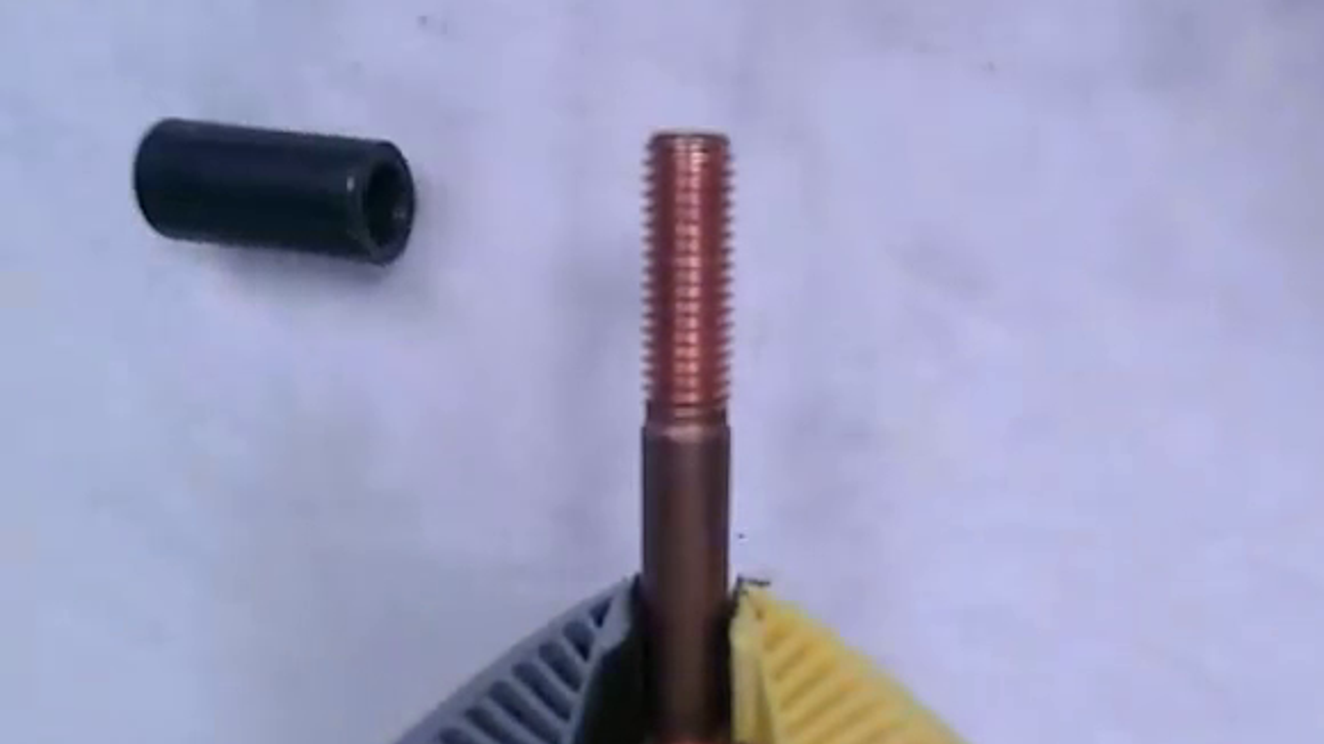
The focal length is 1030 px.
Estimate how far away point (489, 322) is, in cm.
16.4
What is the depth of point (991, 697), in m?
0.17
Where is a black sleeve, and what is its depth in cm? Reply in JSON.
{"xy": [275, 190], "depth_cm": 14.8}
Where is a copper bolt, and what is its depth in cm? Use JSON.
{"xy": [685, 361], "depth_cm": 11.4}
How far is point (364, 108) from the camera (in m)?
0.16
